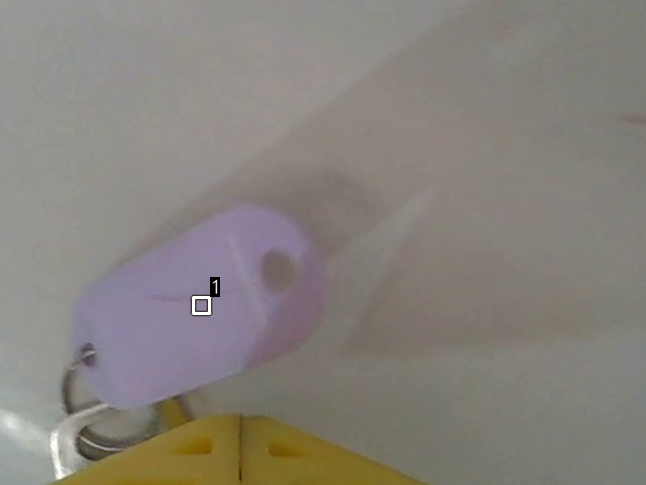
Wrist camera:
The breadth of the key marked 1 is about 25 mm.
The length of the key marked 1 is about 47 mm.
